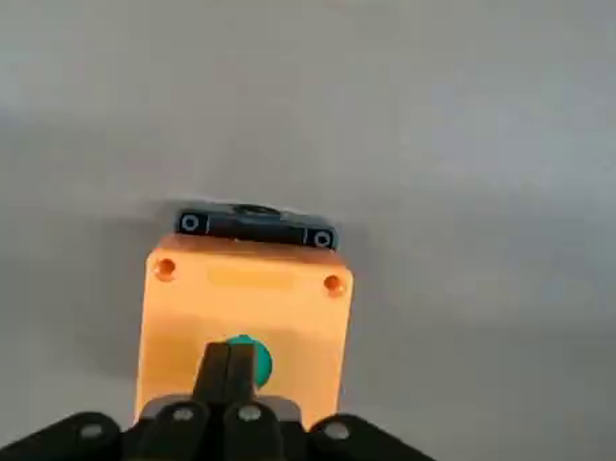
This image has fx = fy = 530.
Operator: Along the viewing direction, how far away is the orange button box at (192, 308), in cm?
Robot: 17.2 cm.
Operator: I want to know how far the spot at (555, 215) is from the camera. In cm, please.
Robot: 27.2 cm.
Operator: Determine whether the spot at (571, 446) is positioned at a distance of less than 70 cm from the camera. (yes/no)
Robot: Yes.
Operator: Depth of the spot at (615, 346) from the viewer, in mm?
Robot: 288 mm.
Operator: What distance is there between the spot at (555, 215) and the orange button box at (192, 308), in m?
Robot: 0.192 m.
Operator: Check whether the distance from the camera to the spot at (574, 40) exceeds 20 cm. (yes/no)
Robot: Yes.
